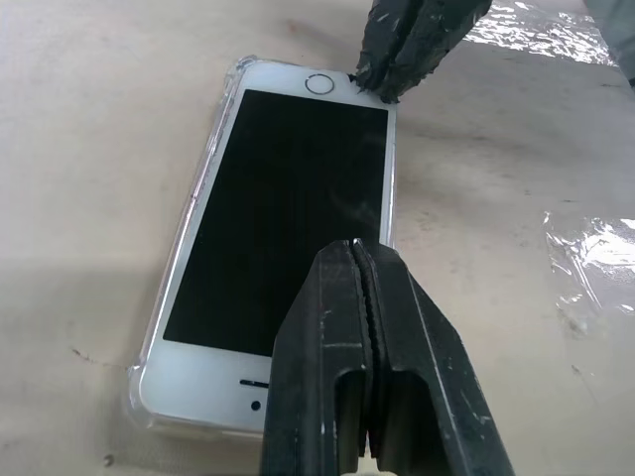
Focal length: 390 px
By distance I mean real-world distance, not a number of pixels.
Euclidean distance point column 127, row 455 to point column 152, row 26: 0.151 meters.
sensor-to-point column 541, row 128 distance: 0.154 meters.
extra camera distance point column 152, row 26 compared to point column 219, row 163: 0.033 meters.
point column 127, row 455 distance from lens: 0.082 meters.
